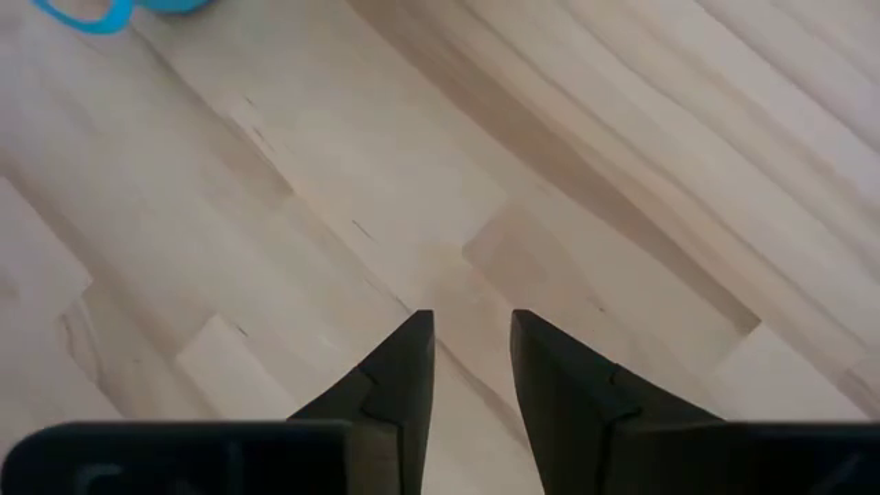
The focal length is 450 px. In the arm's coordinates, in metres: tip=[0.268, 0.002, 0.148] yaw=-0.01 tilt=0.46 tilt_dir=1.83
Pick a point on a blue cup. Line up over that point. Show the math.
Blue cup: at (112, 25)
Going straight down, the gripper lands at: (489, 301)
Gap right in the image ~ -0.264 m
Gap up in the image ~ 0.192 m
Image right, in the arm's axes = (cos(yaw), sin(yaw)) = (cos(-0.01), sin(-0.01)) = (1.000, -0.010)
Image up, in the arm's axes = (-sin(yaw), cos(yaw)) = (0.010, 1.000)
Move = gap right * image right + gap up * image up = -0.264 * (1.000, -0.010) + 0.192 * (0.010, 1.000) = (-0.262, 0.195) m
New position = tip + move = (0.268, 0.002) + (-0.262, 0.195) = (0.006, 0.197) m
Distance to move = sqrt((-0.262)**2 + 0.195**2) = 0.327 m
Lined up before moving (within 0.02 m)? 0.327 >= 0.02, so no
